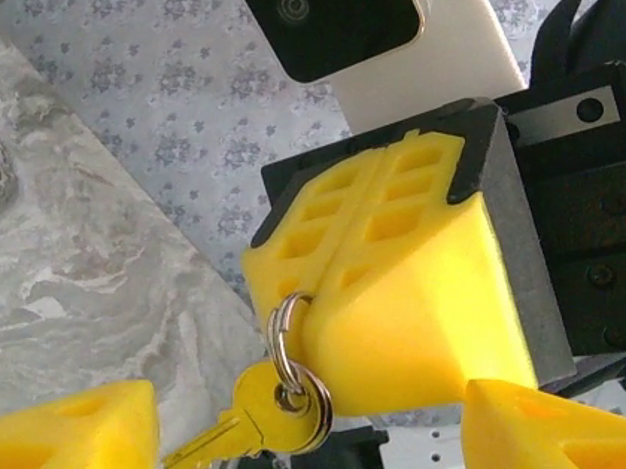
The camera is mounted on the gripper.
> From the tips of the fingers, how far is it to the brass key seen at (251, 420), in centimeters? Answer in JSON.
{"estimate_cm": 1}
